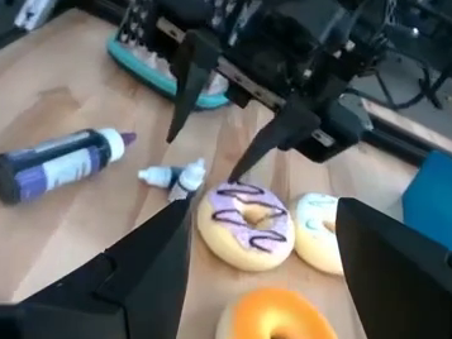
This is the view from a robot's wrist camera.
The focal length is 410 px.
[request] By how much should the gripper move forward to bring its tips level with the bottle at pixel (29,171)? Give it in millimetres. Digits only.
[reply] 142
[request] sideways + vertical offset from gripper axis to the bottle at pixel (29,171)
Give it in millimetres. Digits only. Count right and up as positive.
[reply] -140, -47
